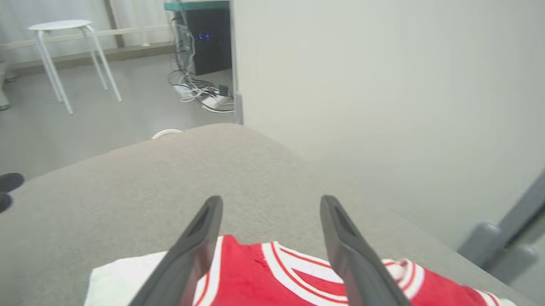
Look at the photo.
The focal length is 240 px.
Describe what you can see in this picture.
Two dark gripper fingers are over a red and white cloth item on a greyish surface, with a pale panel to the right and a white stool and some cables in the background.
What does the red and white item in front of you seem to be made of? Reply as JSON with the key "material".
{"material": "fabric"}
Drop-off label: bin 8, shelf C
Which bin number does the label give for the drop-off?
Bin 8
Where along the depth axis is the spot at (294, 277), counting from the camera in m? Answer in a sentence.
The depth is 0.23 m.
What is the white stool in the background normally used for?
It is normally used for sitting on.
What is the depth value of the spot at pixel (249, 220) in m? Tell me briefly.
About 0.30 m.
